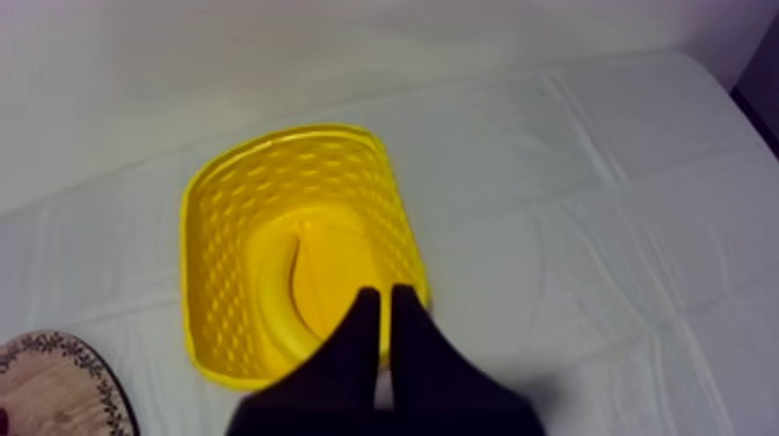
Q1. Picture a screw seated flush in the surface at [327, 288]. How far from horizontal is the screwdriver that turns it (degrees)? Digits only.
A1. 89

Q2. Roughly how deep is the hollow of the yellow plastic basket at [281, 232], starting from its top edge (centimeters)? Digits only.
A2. 10.5

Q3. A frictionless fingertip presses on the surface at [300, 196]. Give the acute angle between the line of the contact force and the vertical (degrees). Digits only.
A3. 75

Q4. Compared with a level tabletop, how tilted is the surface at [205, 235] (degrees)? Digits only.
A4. 86

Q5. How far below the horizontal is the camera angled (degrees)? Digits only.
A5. 59

